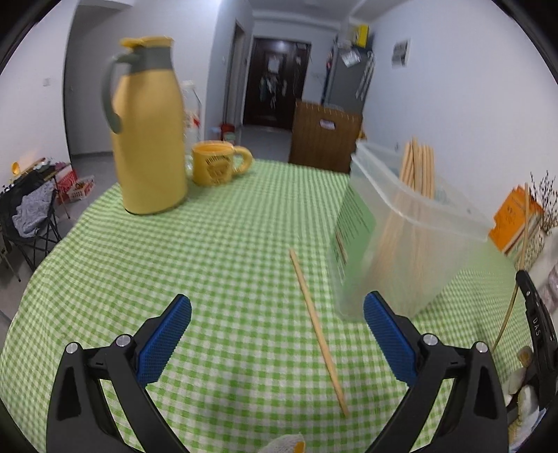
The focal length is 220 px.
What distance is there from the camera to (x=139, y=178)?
0.294 meters

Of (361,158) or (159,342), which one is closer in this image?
(159,342)

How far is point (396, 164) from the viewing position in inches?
9.58

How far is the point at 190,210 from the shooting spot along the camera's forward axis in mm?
368

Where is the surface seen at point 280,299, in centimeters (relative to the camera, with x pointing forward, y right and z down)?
(25.5, 0.5, 7.8)

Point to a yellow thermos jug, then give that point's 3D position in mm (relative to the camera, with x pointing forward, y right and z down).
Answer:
(148, 129), at (254, -195, -161)

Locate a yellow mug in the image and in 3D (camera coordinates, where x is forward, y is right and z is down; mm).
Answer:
(214, 167), at (419, -130, -141)

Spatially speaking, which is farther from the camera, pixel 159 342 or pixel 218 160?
pixel 218 160

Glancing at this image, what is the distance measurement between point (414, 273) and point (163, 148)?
38.0cm

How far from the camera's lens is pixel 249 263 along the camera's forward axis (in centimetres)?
29.4

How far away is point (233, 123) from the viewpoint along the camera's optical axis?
143.01 inches

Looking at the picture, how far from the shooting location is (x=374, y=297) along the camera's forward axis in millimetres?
102

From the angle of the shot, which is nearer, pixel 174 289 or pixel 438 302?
pixel 174 289

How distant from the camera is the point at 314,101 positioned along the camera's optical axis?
3851 millimetres

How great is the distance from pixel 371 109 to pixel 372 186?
107.80 inches

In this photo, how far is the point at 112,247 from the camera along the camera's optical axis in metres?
0.264

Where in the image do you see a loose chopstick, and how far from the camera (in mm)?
(315, 328), 225 mm

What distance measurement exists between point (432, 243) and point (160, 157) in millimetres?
378

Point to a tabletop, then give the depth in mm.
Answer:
(216,244), 311 mm

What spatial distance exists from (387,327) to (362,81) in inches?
124.77

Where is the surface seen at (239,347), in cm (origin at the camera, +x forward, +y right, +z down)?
(19.9, -3.9, 11.6)
